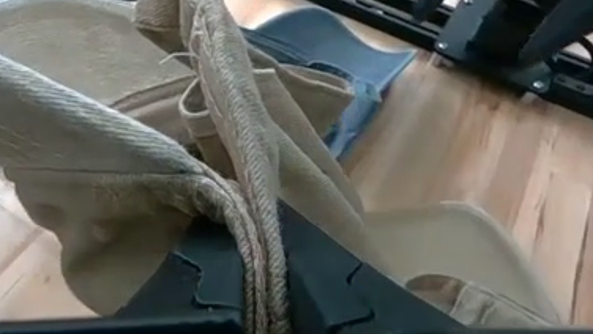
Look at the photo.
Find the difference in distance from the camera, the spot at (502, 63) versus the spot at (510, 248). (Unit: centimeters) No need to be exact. The spot at (502, 63) is 12 cm farther back.
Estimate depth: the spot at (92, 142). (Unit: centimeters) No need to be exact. Around 9 cm.
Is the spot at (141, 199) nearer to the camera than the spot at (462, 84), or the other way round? The spot at (141, 199) is closest.
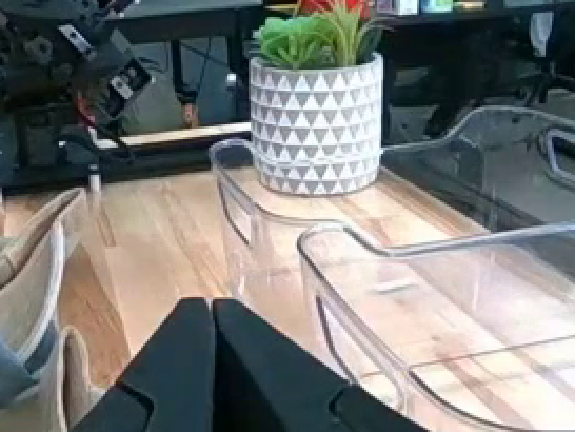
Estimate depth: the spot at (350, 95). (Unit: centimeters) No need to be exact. Around 66 cm.
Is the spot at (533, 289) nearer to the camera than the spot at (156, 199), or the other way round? The spot at (533, 289) is closest.
